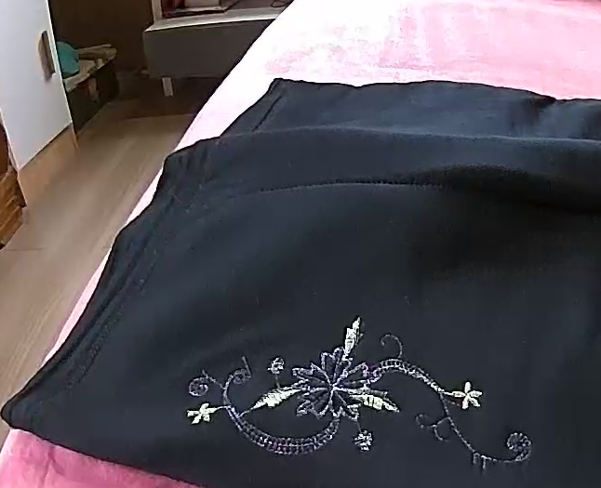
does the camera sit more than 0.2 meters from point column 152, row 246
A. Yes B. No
A. Yes
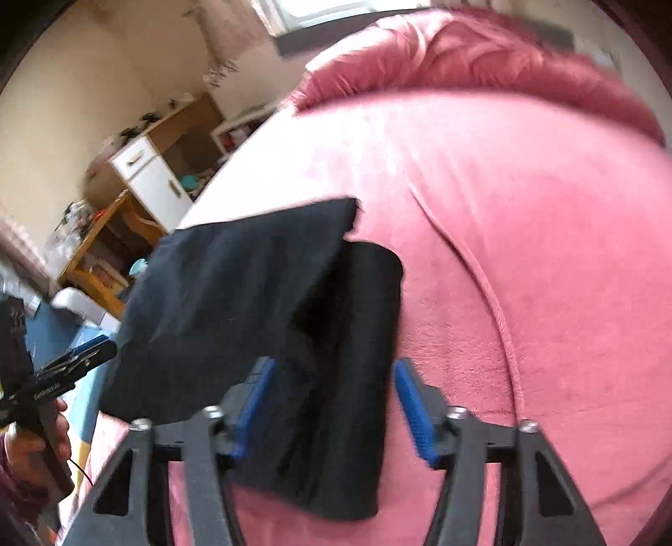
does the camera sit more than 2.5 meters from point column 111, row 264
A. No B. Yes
A. No
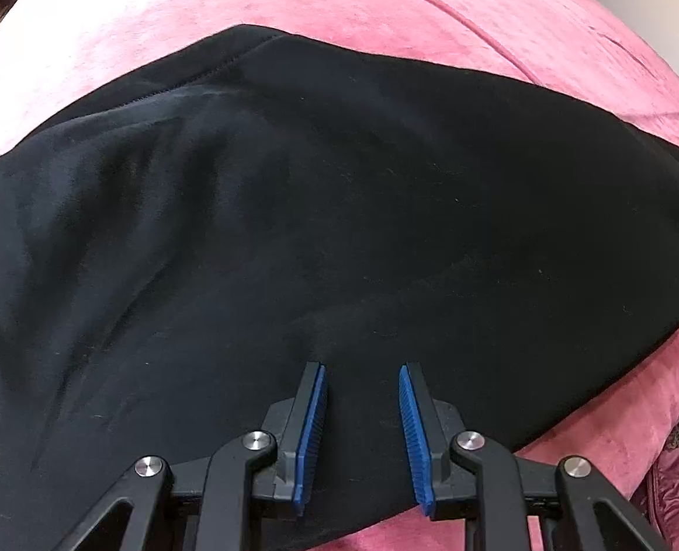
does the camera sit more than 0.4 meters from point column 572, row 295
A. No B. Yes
A. No
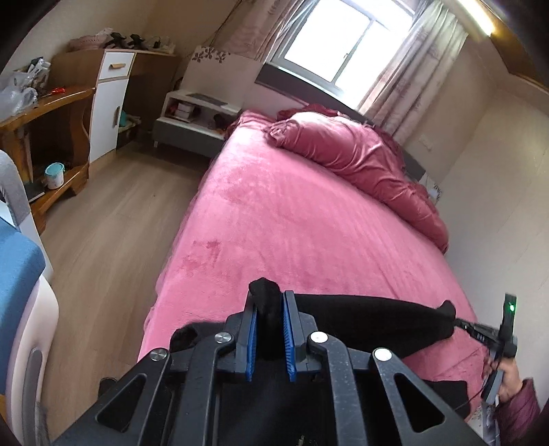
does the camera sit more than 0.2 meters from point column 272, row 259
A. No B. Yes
B. Yes
